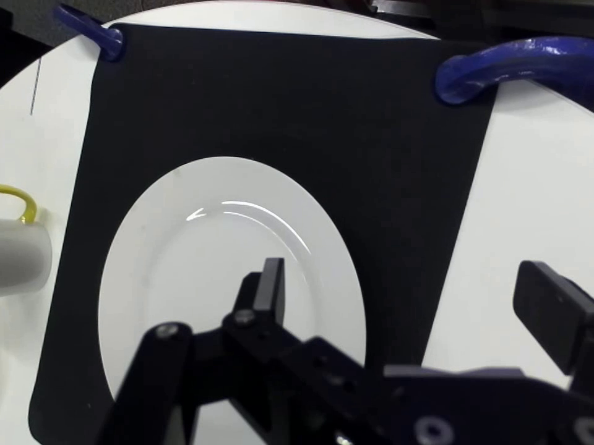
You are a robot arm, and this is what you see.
The black placemat seen at (296, 104): more than 60 centimeters from the lens or not?
(a) No
(b) Yes
=> a
What depth does the camera see the plate seen at (216, 259) at?
(a) 33.0 centimeters
(b) 18.1 centimeters
=> a
What is the depth value of the point at (438, 215)?
(a) 25.8 centimeters
(b) 39.2 centimeters
=> a
What's the distance to the point at (112, 196) from the camera position?
(a) 20.1 centimeters
(b) 40.9 centimeters
=> b
Compared with the point at (466, 335), is the point at (113, 258) closer to the camera?
(a) No
(b) Yes
=> a
